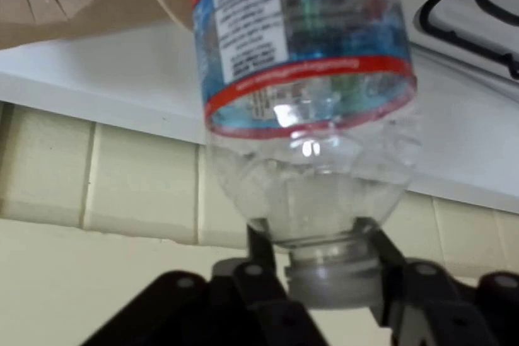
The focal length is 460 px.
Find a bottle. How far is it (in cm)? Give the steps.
Position in the image: (307, 78)
Edges: (207, 146), (419, 126)
Span in pixels = √((419 - 207)² + (146 - 126)²) = 213 px
True span ≈ 6.1 cm
Depth = focal length × true span / span in pixels = 460 × 6.1 / 213 = 13.2 cm
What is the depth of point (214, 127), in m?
0.137
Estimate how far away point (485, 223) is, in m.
0.478
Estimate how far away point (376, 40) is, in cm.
12.2
